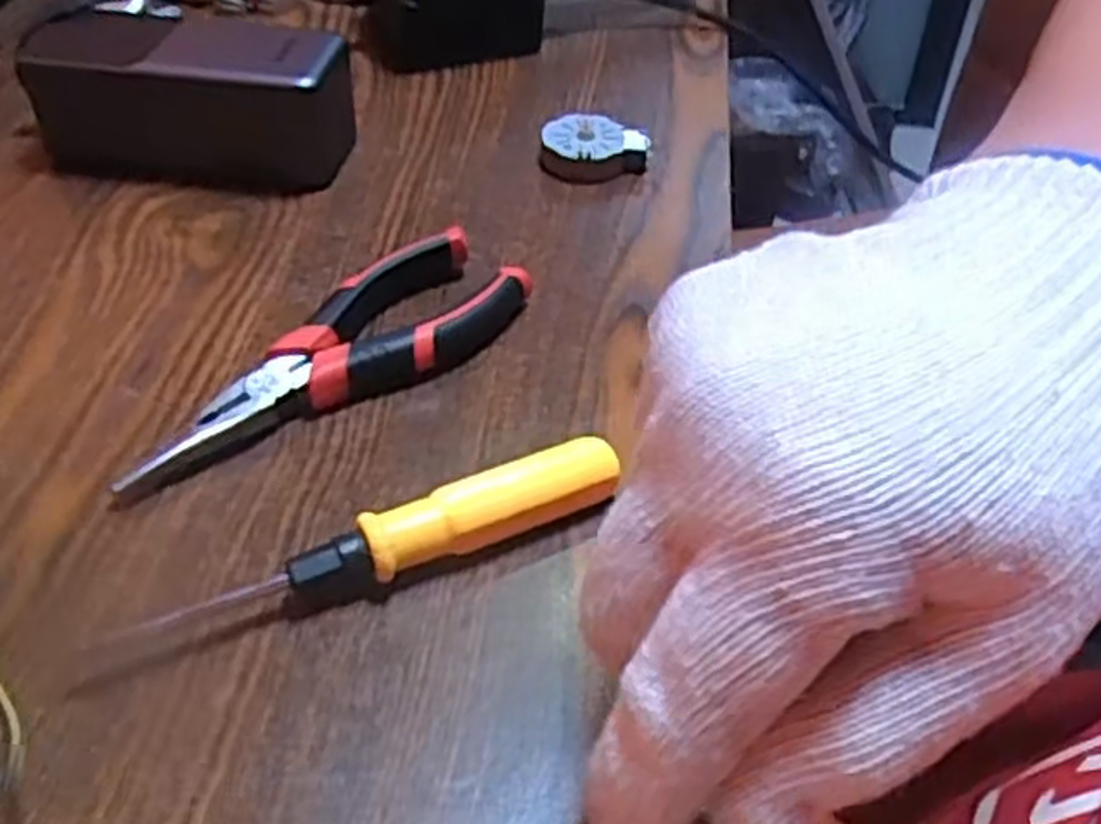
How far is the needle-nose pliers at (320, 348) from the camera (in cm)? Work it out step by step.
Edges: (112, 485), (529, 276)
True span parallel to the image plane: about 16.0 cm
Span in pixels = sqrt((529 - 112)^2 + (485 - 276)^2) = 466 px
Focal length: about 1060 px
Depth = focal length * true span / span in pixels = 1060 * 16.0 / 466 = 36.4 cm
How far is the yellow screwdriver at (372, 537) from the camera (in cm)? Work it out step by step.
Edges: (109, 642), (619, 456)
True span parallel to the image plane: about 15.7 cm
Span in pixels = sqrt((619 - 109)^2 + (642 - 456)^2) = 543 px
Depth = focal length * true span / span in pixels = 1060 * 15.7 / 543 = 30.6 cm
